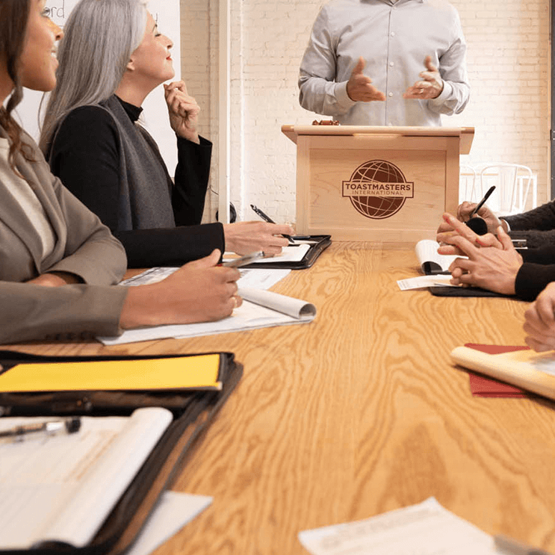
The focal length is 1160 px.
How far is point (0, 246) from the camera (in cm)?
146.5
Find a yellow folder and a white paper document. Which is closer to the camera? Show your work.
Yellow folder: pixel (113, 376), depth ≈ 110.1 cm
White paper document: pixel (237, 320), depth ≈ 137.9 cm
Compare the depths: 110.1 < 137.9
Closer to the camera: yellow folder
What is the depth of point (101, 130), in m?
1.95
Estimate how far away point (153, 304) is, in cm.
132.8
